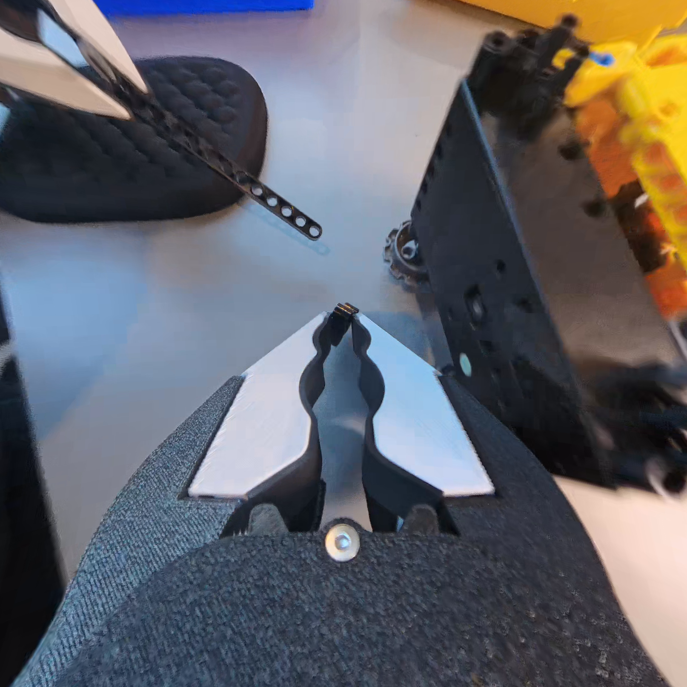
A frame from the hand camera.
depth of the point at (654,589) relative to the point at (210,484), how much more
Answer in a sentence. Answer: Behind the point at (210,484), at a greater camera distance, sits the point at (654,589), by 6.0cm.
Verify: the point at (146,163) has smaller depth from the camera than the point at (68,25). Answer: No.
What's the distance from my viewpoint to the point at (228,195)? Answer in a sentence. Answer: The point at (228,195) is at a depth of 19.3cm.
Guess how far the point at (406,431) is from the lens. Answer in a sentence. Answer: The point at (406,431) appears at a camera distance of 7.6cm.
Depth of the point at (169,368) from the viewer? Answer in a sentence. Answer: The point at (169,368) lies at roughly 17.1cm from the camera.
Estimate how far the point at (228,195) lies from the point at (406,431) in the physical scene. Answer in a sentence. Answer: The estimated distance from the point at (228,195) to the point at (406,431) is 18.7cm.
